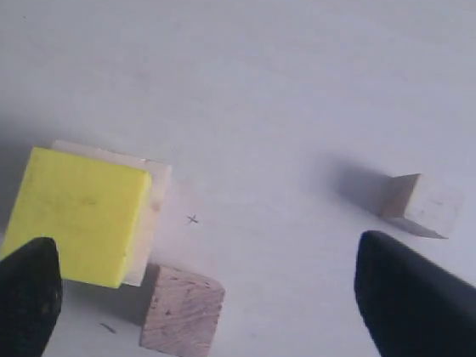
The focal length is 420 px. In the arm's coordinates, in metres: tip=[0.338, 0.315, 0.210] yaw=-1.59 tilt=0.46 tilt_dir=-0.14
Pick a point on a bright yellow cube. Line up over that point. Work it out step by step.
Bright yellow cube: pixel (78, 201)
Going straight down, the gripper lands at: (182, 217)
Offset right in the picture ≈ -0.057 m
Offset up in the picture ≈ 0.015 m
Picture right, in the arm's axes = (cos(yaw), sin(yaw)) = (cos(-1.59), sin(-1.59)) = (-0.019, -1.000)
Picture up, in the arm's axes = (-sin(yaw), cos(yaw)) = (1.000, -0.019)
Move = offset right × picture right + offset up × picture up = -0.057 × (-0.019, -1.000) + 0.015 × (1.000, -0.019) = (0.016, 0.057) m
Target = tip + move = (0.338, 0.315) + (0.016, 0.057) = (0.354, 0.372) m
Length of the move = √(0.016² + 0.057²) = 0.059 m
Lined up before the move (within 0.02 m)? 0.059 ≥ 0.02, so no
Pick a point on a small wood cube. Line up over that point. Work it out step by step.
Small wood cube: pixel (423, 206)
Going straight down, the gripper lands at: (182, 217)
Offset right in the picture ≈ 0.186 m
Offset up in the picture ≈ 0.013 m
Picture right, in the arm's axes = (cos(yaw), sin(yaw)) = (cos(-1.59), sin(-1.59)) = (-0.019, -1.000)
Picture up, in the arm's axes = (-sin(yaw), cos(yaw)) = (1.000, -0.019)
Move = offset right × picture right + offset up × picture up = 0.186 × (-0.019, -1.000) + 0.013 × (1.000, -0.019) = (0.009, -0.186) m
Target = tip + move = (0.338, 0.315) + (0.009, -0.186) = (0.347, 0.129) m
Length of the move = √(0.009² + (-0.186)²) = 0.186 m
Lined up before the move (within 0.02 m)? 0.186 ≥ 0.02, so no
